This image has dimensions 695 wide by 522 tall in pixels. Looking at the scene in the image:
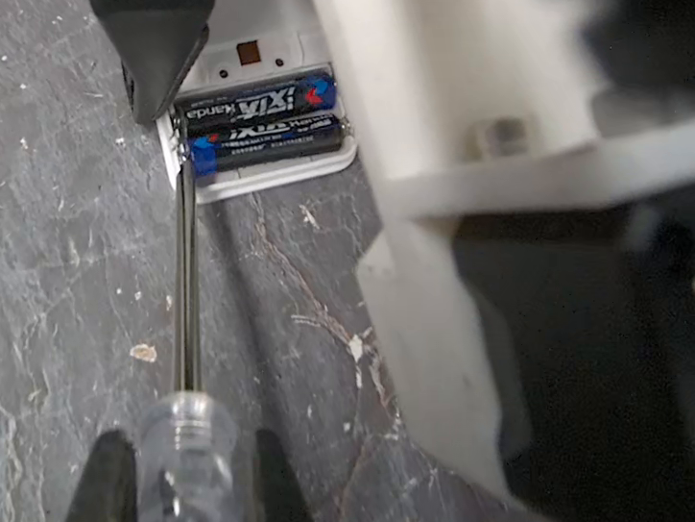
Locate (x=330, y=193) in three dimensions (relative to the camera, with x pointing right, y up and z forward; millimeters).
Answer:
(-6, 18, 184)

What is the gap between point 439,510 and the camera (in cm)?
18.1

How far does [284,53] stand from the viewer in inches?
6.63

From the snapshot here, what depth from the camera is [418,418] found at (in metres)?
0.086

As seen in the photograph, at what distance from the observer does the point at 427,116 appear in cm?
7.1

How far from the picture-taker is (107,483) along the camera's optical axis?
2.99 inches

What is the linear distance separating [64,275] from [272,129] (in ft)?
0.211

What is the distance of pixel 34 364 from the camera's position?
0.151m

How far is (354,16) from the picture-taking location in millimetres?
70

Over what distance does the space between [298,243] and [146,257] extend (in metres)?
0.041

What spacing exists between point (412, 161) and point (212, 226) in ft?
0.355

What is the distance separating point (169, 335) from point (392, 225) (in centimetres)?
10.2

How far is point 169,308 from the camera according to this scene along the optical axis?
0.165 metres

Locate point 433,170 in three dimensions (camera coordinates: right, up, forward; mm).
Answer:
(8, 9, 70)

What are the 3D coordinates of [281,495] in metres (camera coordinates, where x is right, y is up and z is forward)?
(-0.008, -0.024, 0.079)

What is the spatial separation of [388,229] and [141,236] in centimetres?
10.3

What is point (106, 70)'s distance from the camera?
167mm
